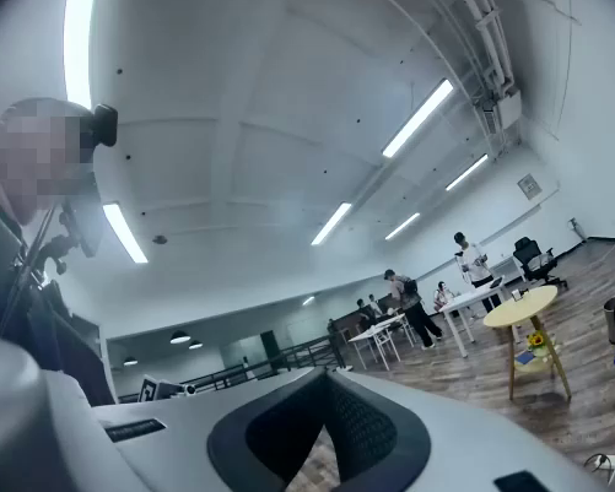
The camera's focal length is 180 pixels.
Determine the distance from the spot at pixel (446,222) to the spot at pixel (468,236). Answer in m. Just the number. 0.84
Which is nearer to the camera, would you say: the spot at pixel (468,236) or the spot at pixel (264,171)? spot at pixel (264,171)
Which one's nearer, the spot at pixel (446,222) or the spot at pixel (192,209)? spot at pixel (192,209)
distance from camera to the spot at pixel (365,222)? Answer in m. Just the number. 5.51
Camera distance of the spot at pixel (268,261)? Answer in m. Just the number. 4.93
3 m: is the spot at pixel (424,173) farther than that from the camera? Yep
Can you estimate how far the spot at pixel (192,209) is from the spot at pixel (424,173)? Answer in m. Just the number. 5.40
